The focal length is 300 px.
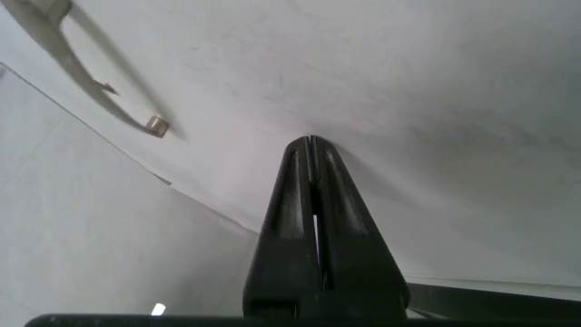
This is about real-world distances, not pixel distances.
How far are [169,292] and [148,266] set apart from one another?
9.7cm

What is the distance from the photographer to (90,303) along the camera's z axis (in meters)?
0.838

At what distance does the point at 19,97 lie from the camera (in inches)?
41.48

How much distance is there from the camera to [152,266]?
0.857m

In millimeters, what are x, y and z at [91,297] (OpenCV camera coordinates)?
(-562, 392, 843)

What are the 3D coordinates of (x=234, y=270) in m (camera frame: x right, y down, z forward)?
(-0.151, 0.313, 0.848)

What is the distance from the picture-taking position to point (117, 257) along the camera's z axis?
0.868 meters

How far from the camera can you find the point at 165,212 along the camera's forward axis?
89.9 cm

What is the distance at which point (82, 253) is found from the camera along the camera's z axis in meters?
0.875

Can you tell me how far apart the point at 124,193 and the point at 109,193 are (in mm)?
50

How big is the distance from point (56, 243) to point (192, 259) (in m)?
0.421

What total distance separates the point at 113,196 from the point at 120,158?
0.408 ft

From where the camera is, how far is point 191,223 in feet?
2.903

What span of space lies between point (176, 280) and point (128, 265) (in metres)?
0.152

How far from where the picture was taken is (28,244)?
2.921 ft

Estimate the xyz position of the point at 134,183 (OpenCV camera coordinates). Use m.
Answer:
(-0.481, 0.072, 0.931)

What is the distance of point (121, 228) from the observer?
2.919ft

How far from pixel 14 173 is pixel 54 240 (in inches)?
11.01
